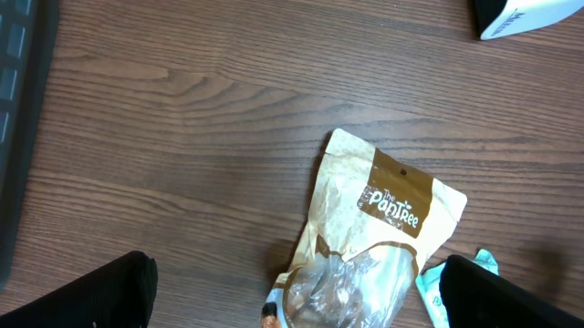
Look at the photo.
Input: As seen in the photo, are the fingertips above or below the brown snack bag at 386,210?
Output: below
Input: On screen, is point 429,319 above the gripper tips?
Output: no
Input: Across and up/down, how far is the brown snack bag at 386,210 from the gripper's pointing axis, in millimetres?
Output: right 82 millimetres; down 78 millimetres
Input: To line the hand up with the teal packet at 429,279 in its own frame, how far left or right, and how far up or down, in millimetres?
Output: right 137 millimetres; down 160 millimetres
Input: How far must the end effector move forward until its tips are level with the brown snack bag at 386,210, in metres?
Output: about 0.144 metres
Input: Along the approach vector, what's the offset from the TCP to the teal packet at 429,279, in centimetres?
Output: about 14.3 centimetres
